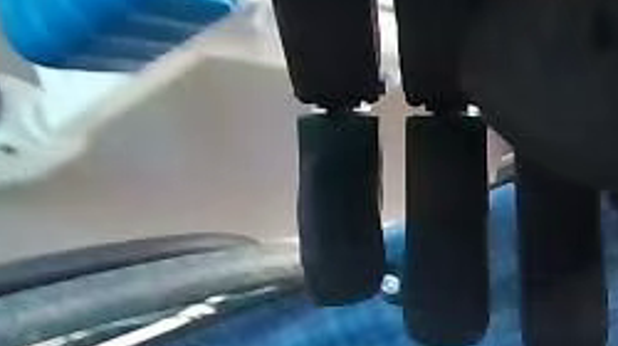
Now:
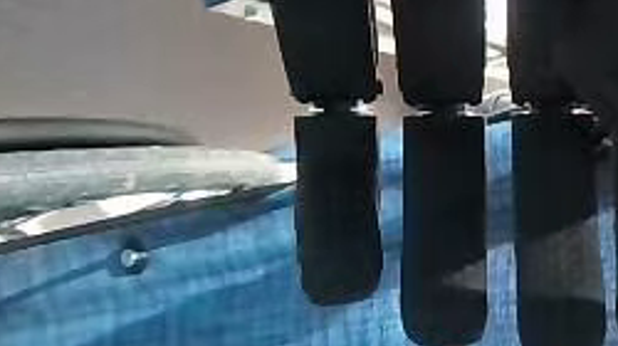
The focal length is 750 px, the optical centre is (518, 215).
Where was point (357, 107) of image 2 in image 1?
on the gripper
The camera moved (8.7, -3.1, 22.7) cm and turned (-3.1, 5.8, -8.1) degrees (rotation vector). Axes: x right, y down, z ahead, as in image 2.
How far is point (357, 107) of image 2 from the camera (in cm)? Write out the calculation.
Same point in image 1: it moves with the camera, so can't triangulate
Depth ≈ 14.0 cm
